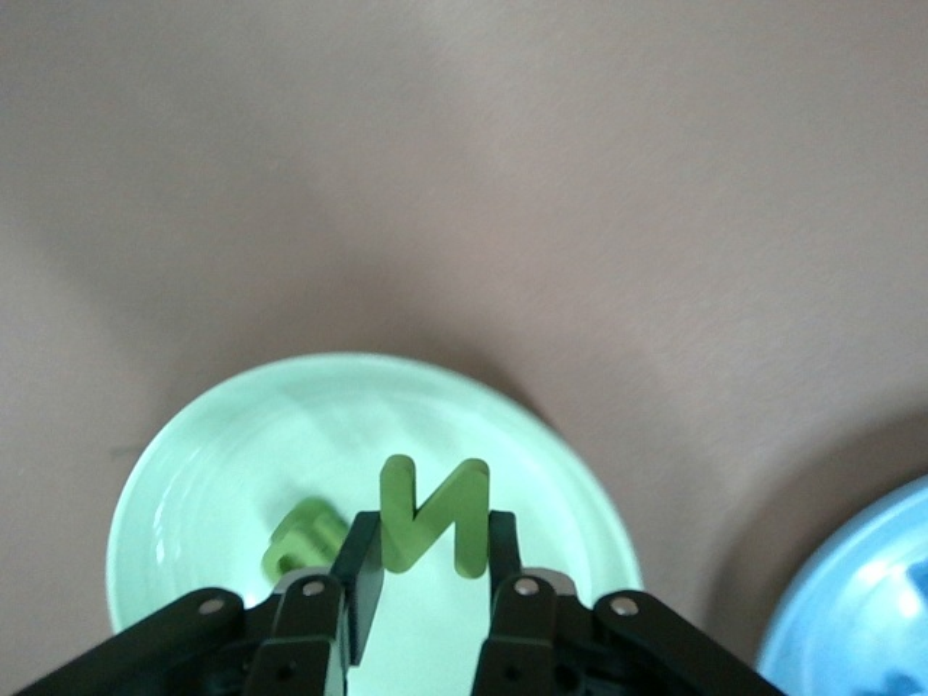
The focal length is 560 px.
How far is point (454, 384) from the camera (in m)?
0.181
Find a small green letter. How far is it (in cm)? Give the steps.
Location: (458, 503)
Opposite edges: (382, 516), (487, 516)
Apparent size = 487 − 382 = 105 px
Physical size ≈ 2.9 cm
Distance = focal length × physical size / apparent size = 560 × 2.9 / 105 = 15.5 cm
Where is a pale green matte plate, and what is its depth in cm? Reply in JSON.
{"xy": [295, 428], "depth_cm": 21.3}
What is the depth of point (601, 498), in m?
0.181
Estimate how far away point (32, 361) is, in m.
0.226
